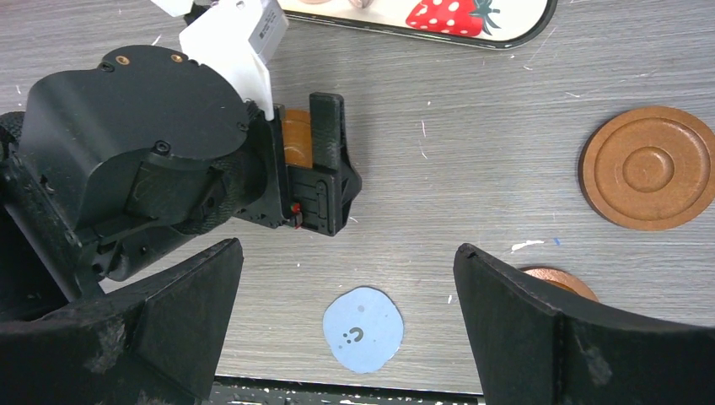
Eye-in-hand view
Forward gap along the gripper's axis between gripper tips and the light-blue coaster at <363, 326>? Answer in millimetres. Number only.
65
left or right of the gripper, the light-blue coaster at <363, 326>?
right
